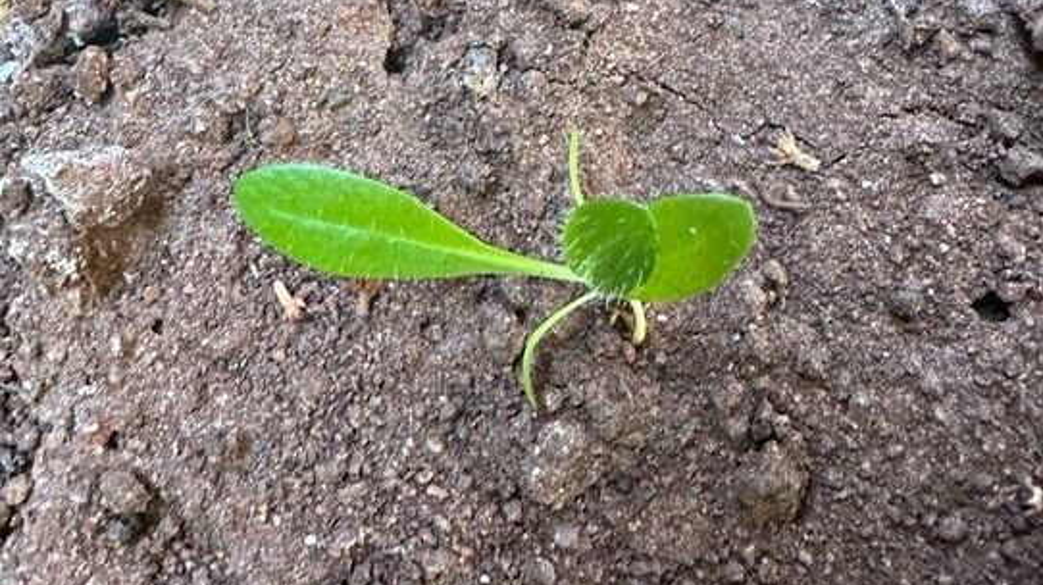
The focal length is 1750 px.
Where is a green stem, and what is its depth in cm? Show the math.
Location: (539, 337)
Edge pixels: (522, 389), (585, 293)
Size in pixels = sqrt((585 - 522)^2 + (389 - 293)^2) = 115 px
True size ≈ 1.2 cm
Depth = focal length * true size / size in pixels = 1750 * 1.2 / 115 = 18.3 cm
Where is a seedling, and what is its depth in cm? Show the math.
Location: (445, 251)
Edge pixels: (241, 216), (737, 262)
Size in pixels = sqrt((737 - 241)^2 + (262 - 216)^2) = 498 px
True size ≈ 5.2 cm
Depth = focal length * true size / size in pixels = 1750 * 5.2 / 498 = 18.3 cm
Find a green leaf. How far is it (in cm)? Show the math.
Location: (364, 226)
Edge pixels: (233, 191), (572, 279)
Size in pixels = sqrt((572 - 233)^2 + (279 - 191)^2) = 350 px
True size ≈ 3.7 cm
Depth = focal length * true size / size in pixels = 1750 * 3.7 / 350 = 18.5 cm
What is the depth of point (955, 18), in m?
0.20
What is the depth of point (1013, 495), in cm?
17.4
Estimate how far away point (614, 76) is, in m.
0.20
